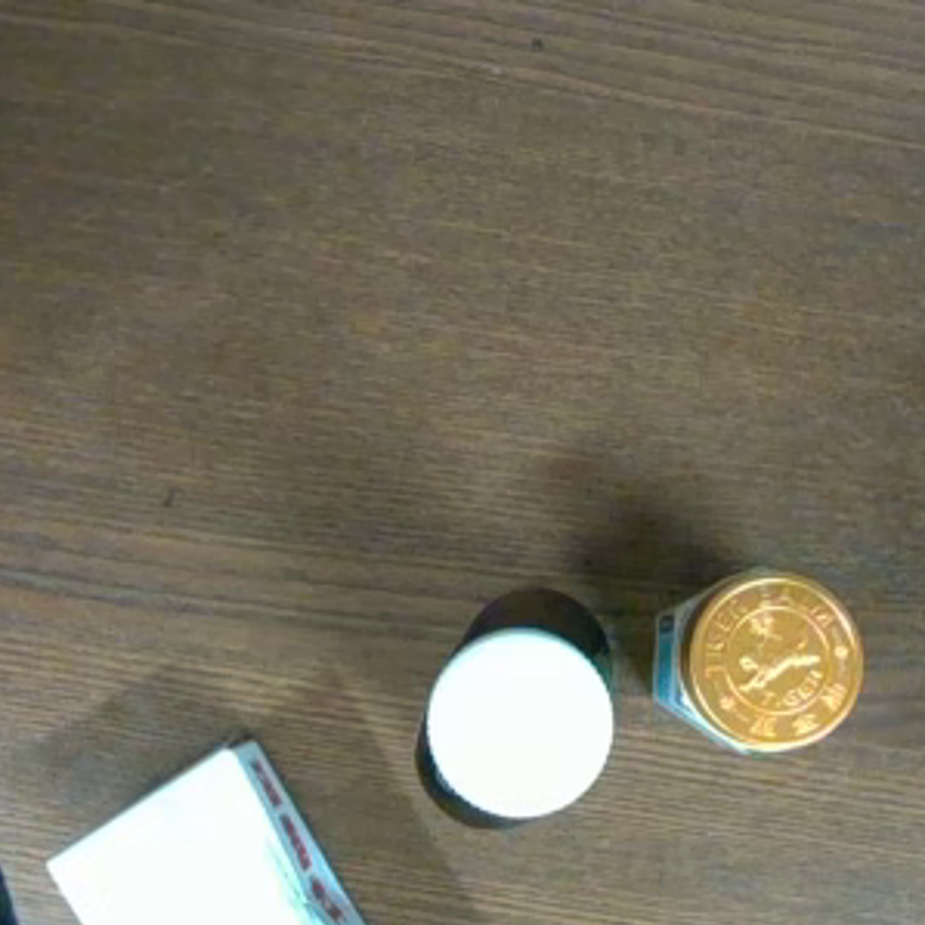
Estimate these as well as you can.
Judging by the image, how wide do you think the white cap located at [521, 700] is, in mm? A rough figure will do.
About 30 millimetres
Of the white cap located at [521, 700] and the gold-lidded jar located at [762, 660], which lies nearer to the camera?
The white cap
